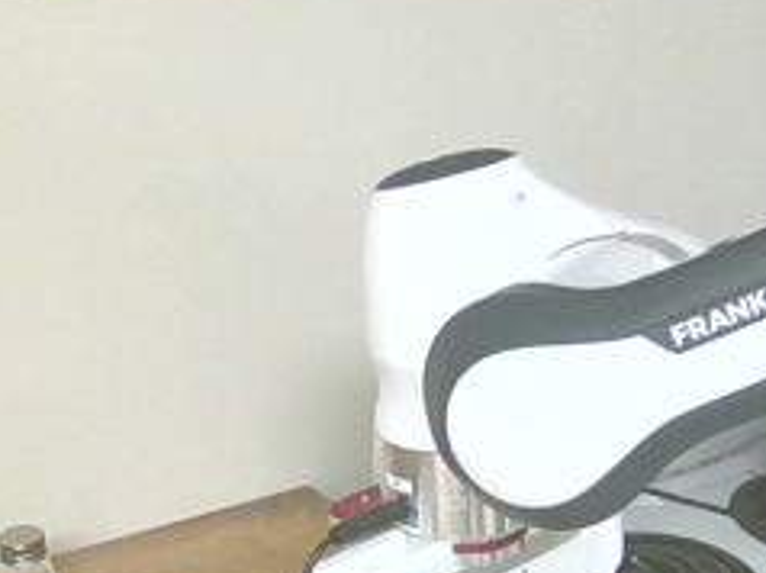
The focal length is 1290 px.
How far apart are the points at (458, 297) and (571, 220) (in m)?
0.060
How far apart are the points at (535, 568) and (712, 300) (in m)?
0.265
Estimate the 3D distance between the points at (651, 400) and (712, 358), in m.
0.027
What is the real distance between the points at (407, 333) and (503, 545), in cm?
12.5
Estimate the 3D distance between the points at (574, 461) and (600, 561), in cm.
24.9
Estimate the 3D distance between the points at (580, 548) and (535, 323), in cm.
25.3
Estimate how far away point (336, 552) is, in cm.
61.1
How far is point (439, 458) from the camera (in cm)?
61.1
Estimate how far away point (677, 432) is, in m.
0.470
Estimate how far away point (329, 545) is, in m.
0.610
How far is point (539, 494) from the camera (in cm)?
49.2
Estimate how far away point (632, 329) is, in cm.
46.2
